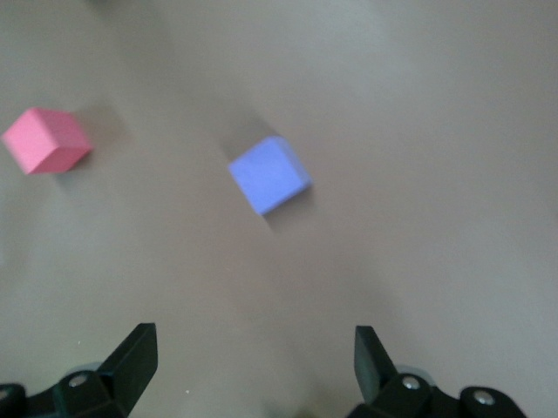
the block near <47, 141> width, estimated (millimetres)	91
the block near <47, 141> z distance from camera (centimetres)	42
